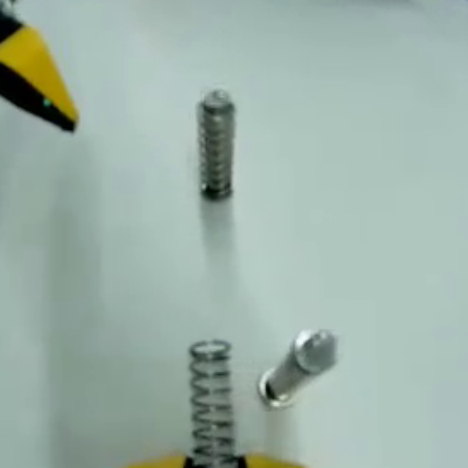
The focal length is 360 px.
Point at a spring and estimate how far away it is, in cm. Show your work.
Pixel: (213, 398)
Edge pixels: (192, 412), (233, 411)
Span in pixels = √((233 − 192)² + (412 − 411)²) = 41 px
True span ≈ 1.6 cm
Distance = focal length × true span / span in pixels = 360 × 1.6 / 41 = 14.0 cm
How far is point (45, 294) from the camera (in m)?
0.15
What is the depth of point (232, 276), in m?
0.16
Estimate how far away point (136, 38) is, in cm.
26.1
